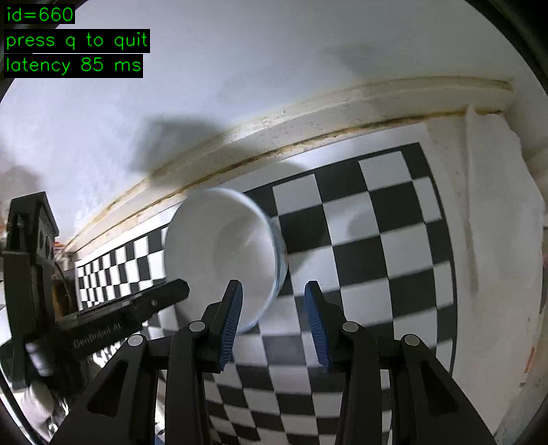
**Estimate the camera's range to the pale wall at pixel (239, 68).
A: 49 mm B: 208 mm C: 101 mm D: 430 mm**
C

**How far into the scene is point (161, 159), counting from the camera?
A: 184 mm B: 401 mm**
A

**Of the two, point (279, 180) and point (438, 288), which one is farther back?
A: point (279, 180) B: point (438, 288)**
A

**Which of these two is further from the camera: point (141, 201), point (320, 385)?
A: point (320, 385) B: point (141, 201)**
B

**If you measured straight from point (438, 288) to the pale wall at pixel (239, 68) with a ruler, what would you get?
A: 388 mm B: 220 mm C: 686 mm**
B

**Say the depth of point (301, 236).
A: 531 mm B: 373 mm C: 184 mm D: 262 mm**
C

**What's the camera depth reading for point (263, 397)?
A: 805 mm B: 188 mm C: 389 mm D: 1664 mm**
B

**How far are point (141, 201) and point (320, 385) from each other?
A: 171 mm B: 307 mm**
B

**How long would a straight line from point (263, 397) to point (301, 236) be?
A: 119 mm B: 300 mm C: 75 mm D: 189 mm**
D

